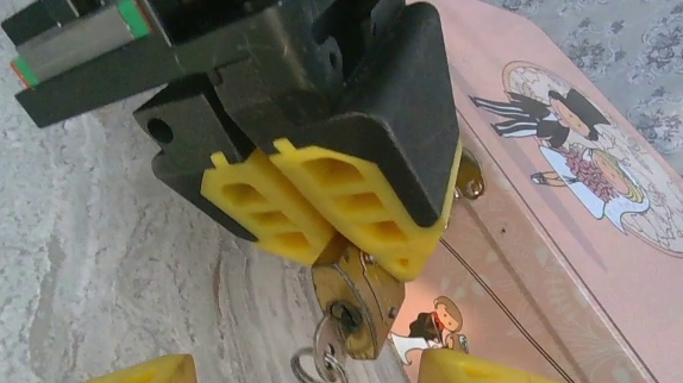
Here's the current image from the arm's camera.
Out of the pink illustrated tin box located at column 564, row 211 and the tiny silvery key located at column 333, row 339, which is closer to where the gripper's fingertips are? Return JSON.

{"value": "tiny silvery key"}

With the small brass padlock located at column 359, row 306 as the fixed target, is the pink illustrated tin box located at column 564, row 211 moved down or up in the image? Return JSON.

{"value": "down"}

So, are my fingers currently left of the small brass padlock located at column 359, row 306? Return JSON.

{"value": true}

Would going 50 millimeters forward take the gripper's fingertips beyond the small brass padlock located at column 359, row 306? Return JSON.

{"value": true}

